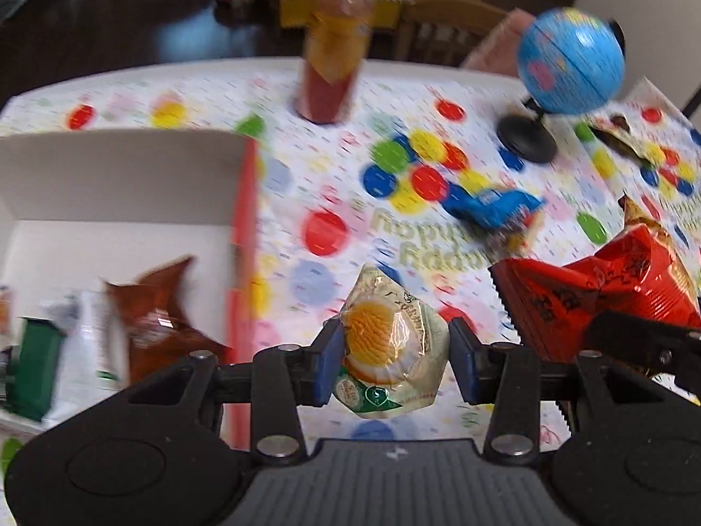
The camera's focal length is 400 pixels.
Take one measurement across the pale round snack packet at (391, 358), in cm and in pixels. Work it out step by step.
True size ~ 4.9 cm
Edge pixels: (387, 417), (398, 284)
Size in pixels = sqrt((398 - 387)**2 + (417 - 284)**2) = 133 px
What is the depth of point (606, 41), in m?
0.38
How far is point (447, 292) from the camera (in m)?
0.36
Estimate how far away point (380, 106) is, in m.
0.50
